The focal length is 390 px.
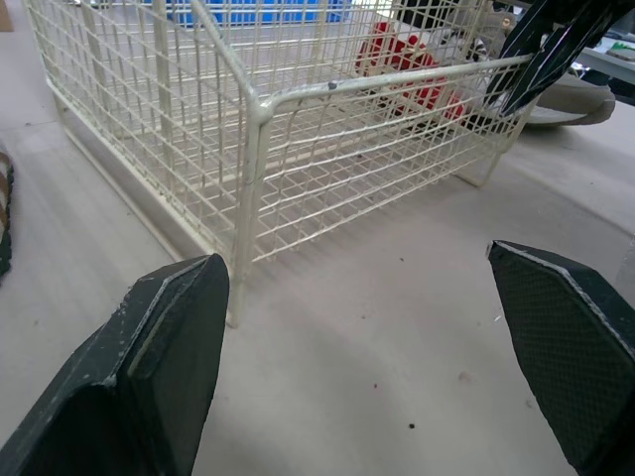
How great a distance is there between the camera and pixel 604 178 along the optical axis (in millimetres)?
374

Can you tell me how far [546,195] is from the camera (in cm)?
32.0

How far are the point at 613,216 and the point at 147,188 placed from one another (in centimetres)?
34.5

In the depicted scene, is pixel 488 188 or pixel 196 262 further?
pixel 488 188

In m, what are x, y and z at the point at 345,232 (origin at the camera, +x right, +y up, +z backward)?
(0.016, 0.002, -0.229)

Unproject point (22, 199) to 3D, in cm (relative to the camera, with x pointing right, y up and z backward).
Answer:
(-15.6, 1.9, -20.6)

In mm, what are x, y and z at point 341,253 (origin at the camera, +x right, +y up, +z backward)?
(12, -9, -214)

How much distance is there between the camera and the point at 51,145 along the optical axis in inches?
9.79

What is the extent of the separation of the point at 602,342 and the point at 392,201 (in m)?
0.207

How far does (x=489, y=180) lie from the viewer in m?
0.318

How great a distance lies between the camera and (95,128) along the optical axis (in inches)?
9.31

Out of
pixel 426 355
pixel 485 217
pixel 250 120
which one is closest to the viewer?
pixel 250 120

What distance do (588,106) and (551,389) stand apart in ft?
1.388

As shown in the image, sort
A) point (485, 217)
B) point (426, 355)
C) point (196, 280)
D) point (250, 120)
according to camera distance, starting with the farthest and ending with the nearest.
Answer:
point (485, 217) > point (426, 355) > point (250, 120) > point (196, 280)

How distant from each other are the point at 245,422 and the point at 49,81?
0.816 ft

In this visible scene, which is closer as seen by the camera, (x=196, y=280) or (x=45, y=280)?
(x=196, y=280)

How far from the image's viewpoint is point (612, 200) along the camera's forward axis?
336 millimetres

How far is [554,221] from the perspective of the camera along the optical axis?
28.9 centimetres

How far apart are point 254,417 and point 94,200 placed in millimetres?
151

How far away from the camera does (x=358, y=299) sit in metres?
0.189

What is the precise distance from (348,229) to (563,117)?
0.310 meters

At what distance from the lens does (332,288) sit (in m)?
0.193

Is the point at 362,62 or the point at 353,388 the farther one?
the point at 362,62
